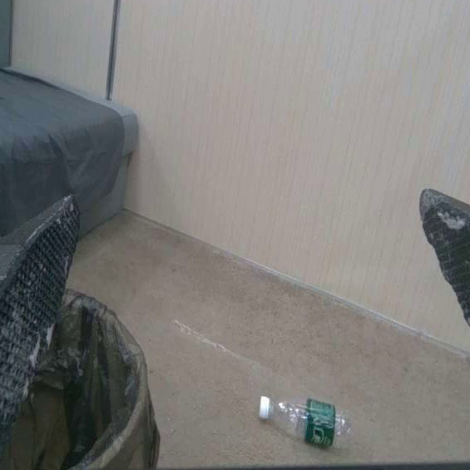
the trash bin at (86, 418)/the bottle at (313, 419) farther from lens:
The bottle.
the bottle at (313, 419) length estimate:
8 inches.
